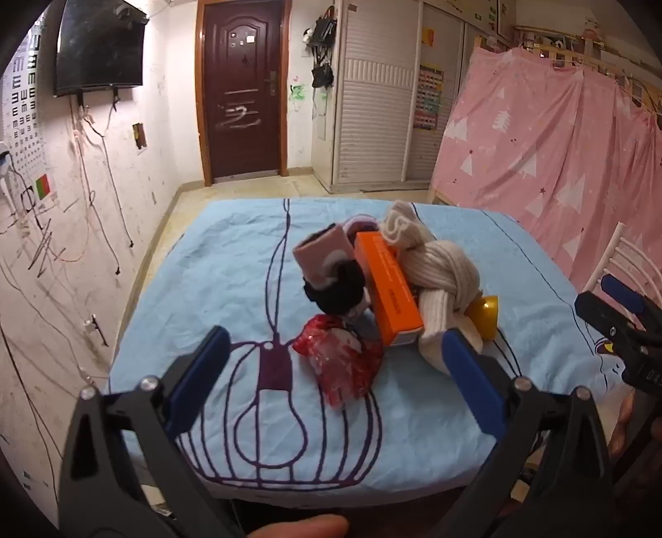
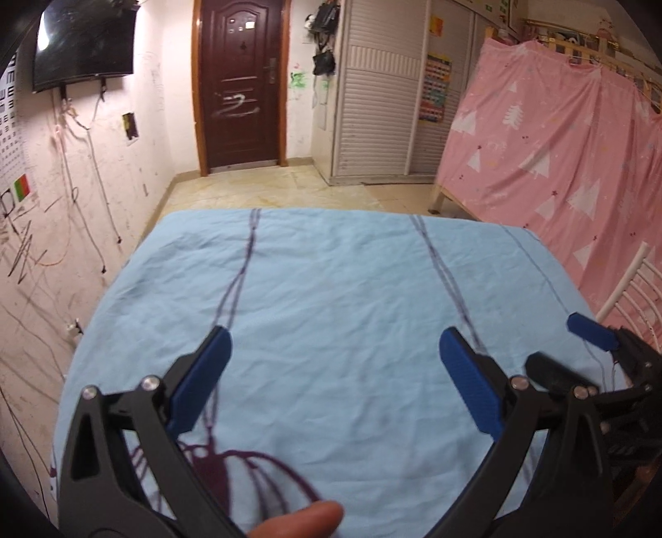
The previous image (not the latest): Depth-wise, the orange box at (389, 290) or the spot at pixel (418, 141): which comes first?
The orange box at (389, 290) is nearer the lens.
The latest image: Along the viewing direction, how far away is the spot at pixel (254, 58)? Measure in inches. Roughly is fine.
I'd say 67 in.
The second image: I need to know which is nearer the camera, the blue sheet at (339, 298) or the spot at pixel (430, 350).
That's the spot at pixel (430, 350).
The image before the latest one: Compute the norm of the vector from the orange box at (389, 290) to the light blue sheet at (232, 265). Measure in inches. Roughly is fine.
I'd say 7 in.
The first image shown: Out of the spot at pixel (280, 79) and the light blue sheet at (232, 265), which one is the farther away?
That's the spot at pixel (280, 79).
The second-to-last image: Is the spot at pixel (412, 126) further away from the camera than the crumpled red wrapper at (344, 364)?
yes
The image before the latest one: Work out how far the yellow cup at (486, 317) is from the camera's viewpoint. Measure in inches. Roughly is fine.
7 in.
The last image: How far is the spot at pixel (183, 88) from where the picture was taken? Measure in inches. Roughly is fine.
I'd say 63 in.
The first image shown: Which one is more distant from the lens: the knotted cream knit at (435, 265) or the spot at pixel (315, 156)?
The spot at pixel (315, 156) is the more distant one.
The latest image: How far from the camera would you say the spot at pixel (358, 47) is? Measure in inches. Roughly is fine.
55 in or so.
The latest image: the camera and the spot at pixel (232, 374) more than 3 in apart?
yes
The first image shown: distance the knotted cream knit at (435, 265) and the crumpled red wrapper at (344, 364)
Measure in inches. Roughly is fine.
That's roughly 4 in.
